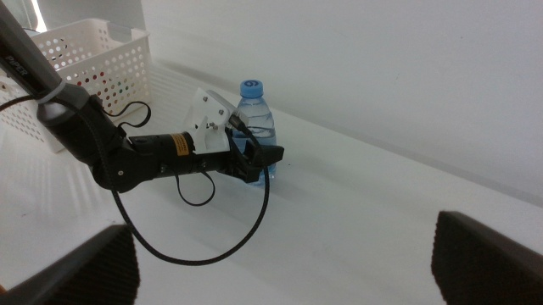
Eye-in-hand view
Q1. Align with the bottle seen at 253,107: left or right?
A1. Left.

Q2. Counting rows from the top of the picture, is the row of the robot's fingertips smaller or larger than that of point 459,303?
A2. Smaller.

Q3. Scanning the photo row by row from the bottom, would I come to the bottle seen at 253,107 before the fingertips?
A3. No.

